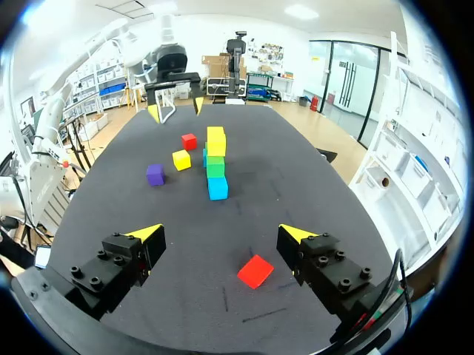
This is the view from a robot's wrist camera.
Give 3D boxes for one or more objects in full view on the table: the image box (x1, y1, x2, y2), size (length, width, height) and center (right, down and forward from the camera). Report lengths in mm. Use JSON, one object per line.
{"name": "blue cube", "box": [207, 177, 228, 200], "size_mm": [31, 23, 31], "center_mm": [-33, 22, 269]}

